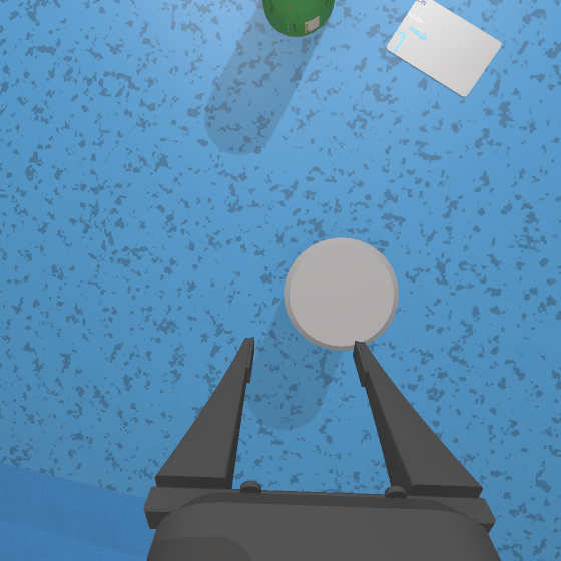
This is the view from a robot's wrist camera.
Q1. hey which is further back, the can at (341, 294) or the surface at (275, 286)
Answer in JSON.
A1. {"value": "surface at (275, 286)"}

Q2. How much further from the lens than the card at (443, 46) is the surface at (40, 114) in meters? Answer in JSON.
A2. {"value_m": 0.044}

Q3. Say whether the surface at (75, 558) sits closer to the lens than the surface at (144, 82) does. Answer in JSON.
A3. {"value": false}

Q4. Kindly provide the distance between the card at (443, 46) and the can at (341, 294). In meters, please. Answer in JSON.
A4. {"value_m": 0.258}

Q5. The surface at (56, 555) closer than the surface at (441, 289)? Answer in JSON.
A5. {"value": false}

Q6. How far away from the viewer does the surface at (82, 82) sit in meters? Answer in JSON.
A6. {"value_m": 0.319}

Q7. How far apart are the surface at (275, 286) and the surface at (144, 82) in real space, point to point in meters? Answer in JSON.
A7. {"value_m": 0.242}

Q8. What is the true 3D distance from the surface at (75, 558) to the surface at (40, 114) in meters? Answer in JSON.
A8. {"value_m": 1.690}

